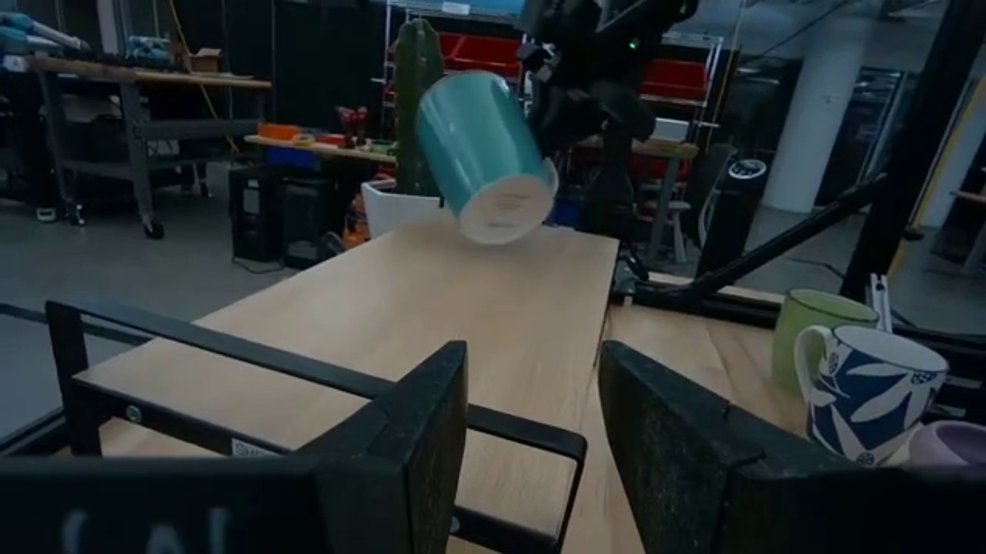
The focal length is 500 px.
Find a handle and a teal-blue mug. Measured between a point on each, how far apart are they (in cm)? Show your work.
Handle: pixel (817, 330), depth ≈ 47.8 cm
Teal-blue mug: pixel (495, 177), depth ≈ 36.8 cm
Difference across the image ≈ 33.4 cm
Depth difference = 47.8 - 36.8 = 11.0 cm
Straight-line distance = √(difference across the image² + depth difference²) = √(33.4² + 11.0²) = 35.2 cm
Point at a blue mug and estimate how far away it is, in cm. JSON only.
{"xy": [878, 382], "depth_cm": 40.5}
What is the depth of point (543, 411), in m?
0.20
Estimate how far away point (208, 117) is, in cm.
365.2
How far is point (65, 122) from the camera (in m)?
3.02
